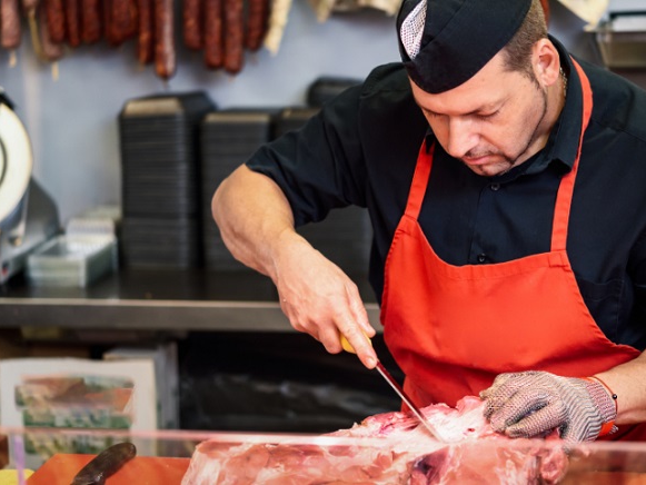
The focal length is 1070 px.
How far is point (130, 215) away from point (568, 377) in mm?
2171

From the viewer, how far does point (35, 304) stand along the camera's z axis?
10.5 ft

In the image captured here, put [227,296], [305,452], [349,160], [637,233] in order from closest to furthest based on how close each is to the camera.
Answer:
[305,452] < [637,233] < [349,160] < [227,296]

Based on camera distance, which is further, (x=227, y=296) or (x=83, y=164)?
(x=83, y=164)

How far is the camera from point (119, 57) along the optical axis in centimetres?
402

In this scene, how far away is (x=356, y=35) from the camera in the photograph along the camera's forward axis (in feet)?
12.7

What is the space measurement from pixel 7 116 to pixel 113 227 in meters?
0.57

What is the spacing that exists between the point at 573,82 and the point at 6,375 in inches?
82.0

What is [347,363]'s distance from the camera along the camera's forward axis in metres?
3.47

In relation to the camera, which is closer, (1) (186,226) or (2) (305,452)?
(2) (305,452)

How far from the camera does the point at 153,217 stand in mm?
3655

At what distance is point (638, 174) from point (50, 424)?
2.06 metres

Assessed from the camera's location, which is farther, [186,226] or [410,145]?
[186,226]

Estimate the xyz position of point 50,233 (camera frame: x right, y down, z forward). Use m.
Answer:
(-0.95, -0.03, 3.75)

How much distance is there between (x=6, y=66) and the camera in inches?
161

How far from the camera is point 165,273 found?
3634mm

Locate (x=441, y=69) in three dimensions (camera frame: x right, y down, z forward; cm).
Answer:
(19, -28, 176)

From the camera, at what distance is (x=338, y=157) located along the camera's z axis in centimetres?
228

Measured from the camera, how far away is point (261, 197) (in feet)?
7.28

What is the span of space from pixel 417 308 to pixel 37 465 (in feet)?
2.69

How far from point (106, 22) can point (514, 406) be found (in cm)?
262

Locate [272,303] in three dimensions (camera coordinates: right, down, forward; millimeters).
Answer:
(-146, 177, 3139)

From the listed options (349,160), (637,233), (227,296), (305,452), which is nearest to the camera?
(305,452)
